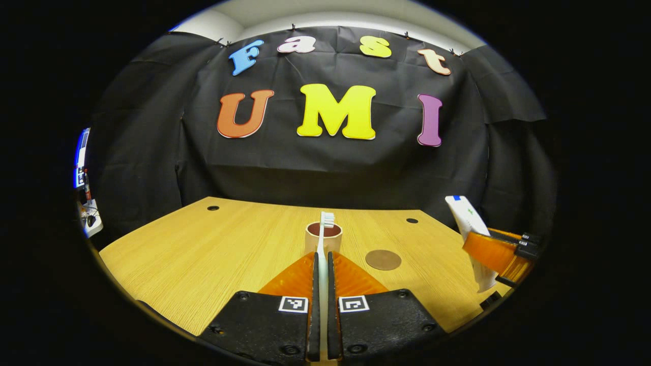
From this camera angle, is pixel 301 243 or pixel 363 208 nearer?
pixel 301 243

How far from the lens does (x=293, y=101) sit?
24.69 inches

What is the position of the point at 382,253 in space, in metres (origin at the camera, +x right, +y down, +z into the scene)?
(0.147, 0.186, 0.350)

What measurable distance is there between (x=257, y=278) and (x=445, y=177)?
2.918 feet

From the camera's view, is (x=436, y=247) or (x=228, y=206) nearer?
(x=436, y=247)

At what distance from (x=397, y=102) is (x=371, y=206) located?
0.571 metres

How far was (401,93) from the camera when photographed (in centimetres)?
59.3

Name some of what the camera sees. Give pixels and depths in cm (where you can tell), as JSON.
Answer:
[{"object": "light wooden desktop", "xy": [203, 254], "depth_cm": 26.7}, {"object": "slim white toothbrush", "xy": [322, 239]}]

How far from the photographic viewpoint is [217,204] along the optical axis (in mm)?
598

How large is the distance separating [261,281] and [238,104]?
803 mm

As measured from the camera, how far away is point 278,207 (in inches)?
25.76

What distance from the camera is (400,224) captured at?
0.533 metres

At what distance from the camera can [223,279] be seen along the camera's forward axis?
0.214 m

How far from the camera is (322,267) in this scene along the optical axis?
0.384 ft

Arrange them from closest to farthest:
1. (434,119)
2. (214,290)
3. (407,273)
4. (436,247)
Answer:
(214,290), (407,273), (436,247), (434,119)

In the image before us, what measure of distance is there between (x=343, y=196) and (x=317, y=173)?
0.159 metres

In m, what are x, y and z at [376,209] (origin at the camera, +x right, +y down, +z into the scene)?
(0.246, 0.117, 0.707)

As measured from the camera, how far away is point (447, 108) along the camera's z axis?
0.563 meters
